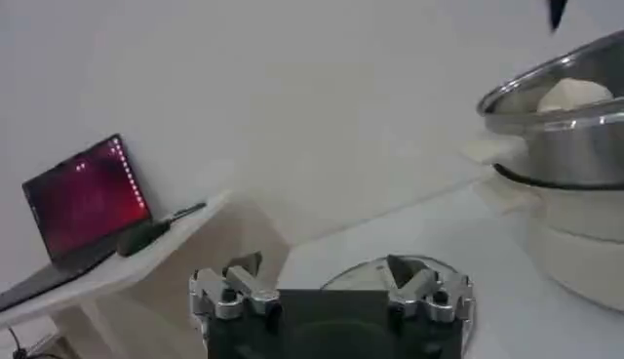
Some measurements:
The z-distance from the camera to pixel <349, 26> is 66.9 cm.
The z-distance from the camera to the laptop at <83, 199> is 93.1 cm.
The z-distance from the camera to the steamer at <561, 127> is 26.0 cm.
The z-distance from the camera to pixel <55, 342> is 111.5 cm.
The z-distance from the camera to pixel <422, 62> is 65.3 cm.
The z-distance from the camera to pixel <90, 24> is 81.9 cm.
